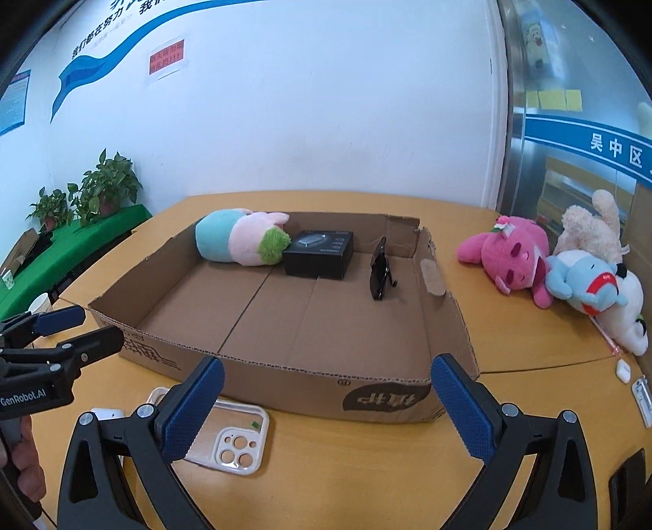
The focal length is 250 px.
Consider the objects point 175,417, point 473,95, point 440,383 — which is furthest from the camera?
point 473,95

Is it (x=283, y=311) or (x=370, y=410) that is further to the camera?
(x=283, y=311)

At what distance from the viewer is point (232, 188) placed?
97.4cm

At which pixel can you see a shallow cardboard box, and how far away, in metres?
(309, 383), 0.179 metres

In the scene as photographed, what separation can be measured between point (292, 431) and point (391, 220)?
383 millimetres

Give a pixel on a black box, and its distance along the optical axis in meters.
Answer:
(320, 252), 0.387 meters

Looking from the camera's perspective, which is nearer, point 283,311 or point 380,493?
point 380,493

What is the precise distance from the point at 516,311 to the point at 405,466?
1.072 ft

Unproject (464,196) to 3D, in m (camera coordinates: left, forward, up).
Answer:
(-0.555, 0.853, 0.343)

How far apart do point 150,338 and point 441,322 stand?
31.3 centimetres

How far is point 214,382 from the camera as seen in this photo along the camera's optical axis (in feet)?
0.304

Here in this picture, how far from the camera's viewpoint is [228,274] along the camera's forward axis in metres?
0.420

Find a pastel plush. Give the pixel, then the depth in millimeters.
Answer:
(240, 241), 395 millimeters

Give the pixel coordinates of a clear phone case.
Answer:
[228, 436]

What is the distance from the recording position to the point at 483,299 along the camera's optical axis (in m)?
0.372

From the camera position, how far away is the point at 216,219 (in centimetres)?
40.6

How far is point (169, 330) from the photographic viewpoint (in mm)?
306

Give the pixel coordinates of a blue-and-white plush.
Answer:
(595,289)

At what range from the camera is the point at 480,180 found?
0.802 metres

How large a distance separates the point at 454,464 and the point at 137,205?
153.4 centimetres

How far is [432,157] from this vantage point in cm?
79.6

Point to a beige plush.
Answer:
(591, 227)

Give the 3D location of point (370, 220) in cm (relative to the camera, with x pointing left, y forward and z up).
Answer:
(-8.3, 45.3, 11.5)
